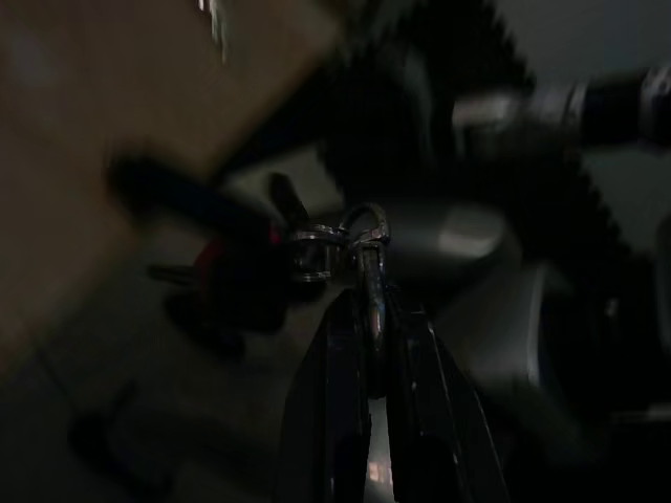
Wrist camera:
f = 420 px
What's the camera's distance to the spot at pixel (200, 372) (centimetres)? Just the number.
82.8

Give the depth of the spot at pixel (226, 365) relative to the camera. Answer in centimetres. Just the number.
85.7

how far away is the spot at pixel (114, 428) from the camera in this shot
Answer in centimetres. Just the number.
70.3

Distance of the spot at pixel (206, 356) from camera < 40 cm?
No.

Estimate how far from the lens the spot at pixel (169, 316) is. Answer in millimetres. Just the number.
813

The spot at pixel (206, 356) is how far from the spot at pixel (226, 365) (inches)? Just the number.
1.8

